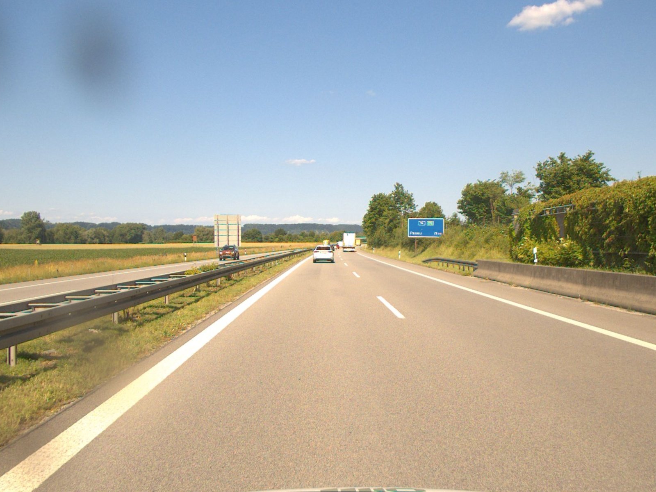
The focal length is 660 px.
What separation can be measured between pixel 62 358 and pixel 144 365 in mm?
1196

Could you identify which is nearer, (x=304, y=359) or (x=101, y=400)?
(x=101, y=400)

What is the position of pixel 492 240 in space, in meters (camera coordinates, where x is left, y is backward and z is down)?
(-12.46, -49.91, -0.43)

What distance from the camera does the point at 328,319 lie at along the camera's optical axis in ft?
44.8

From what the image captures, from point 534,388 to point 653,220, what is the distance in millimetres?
14327

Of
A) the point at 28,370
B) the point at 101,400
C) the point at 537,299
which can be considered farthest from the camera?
the point at 537,299

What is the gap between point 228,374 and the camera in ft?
25.5

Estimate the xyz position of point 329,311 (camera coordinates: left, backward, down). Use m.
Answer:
(-0.04, -15.25, 1.43)

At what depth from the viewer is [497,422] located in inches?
223

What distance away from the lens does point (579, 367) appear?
8.36m

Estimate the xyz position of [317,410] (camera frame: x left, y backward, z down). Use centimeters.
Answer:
(10, -608, 144)

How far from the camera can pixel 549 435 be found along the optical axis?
540 cm

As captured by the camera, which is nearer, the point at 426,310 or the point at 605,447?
the point at 605,447

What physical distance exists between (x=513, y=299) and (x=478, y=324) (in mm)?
6784

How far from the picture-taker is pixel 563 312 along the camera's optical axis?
15.6 m

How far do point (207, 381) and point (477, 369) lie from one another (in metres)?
3.32

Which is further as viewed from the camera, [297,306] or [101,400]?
[297,306]

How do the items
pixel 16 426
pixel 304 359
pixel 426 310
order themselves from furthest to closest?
pixel 426 310, pixel 304 359, pixel 16 426

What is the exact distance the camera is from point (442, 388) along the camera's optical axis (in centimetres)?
707

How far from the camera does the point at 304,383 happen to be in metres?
7.28

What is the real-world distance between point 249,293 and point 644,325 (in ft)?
36.8

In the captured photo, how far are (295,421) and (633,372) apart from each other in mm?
4638

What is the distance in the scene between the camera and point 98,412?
19.4 ft
